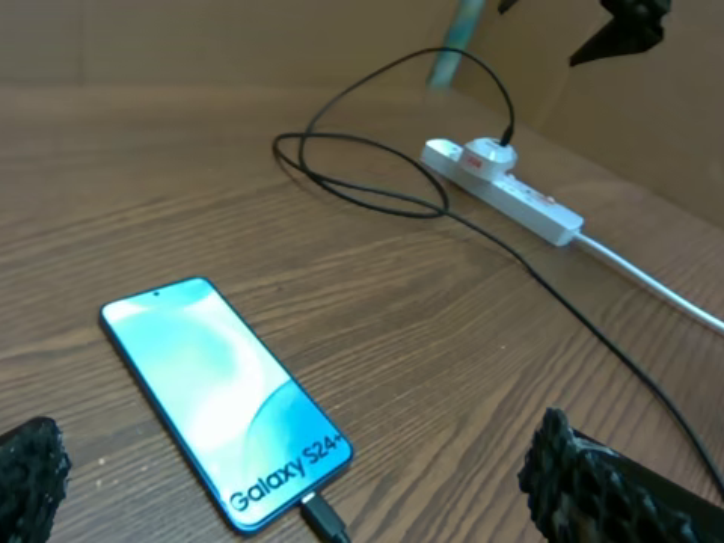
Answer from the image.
**What's the minimum gripper opening that fits around the phone @ column 227, row 398, in cm? No need to be exact. Number only.**
7

